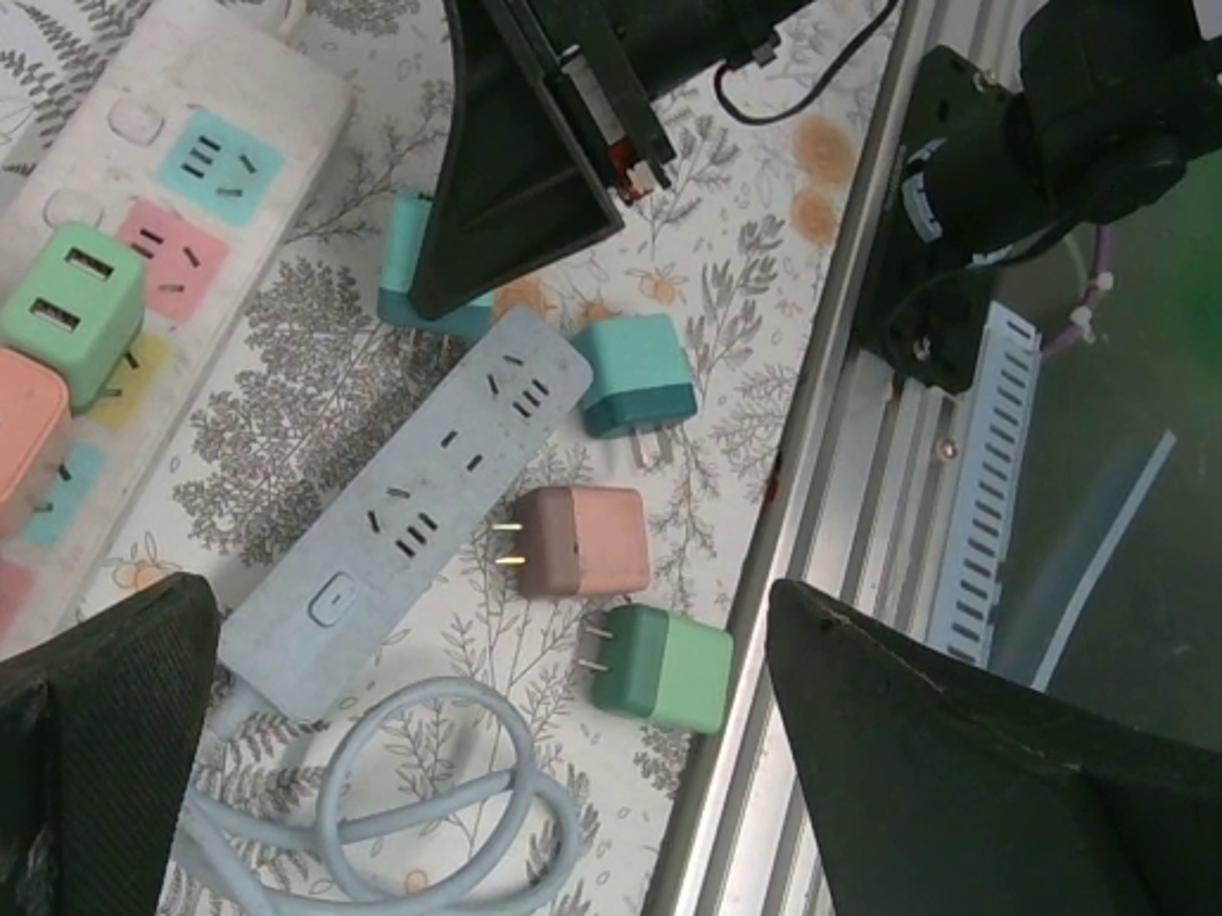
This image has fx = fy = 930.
[request] If the arm on the image's left takes whichever of the two is further left, which does it take, the blue-grey strip at pixel (418, 501) or the green plug?
[reply] the green plug
[request] With x increasing toward the image's left edge, which of the blue-grey strip at pixel (418, 501) or the green plug has the smaller x?
[reply] the blue-grey strip
